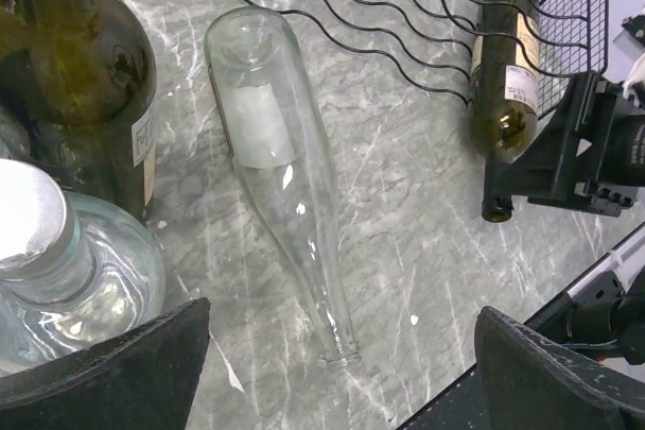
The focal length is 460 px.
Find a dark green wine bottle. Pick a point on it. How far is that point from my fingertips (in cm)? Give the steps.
Where the fingertips would meet: at (340, 311), depth ~ 14.9 cm
Dark green wine bottle: at (502, 116), depth ~ 46.9 cm
Forward = object depth - fingertip depth = 46.9 - 14.9 = 32.0 cm
Right of the fingertips ~ 15.3 cm
Down from the fingertips ~ -16.3 cm
Straight-line distance = sqrt(forward**2 + right**2 + down**2) = sqrt(32.0**2 + 15.3**2 + (-16.3)**2) = 39.0 cm
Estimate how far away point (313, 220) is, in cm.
40.6
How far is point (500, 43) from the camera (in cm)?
49.8
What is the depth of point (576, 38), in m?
0.659
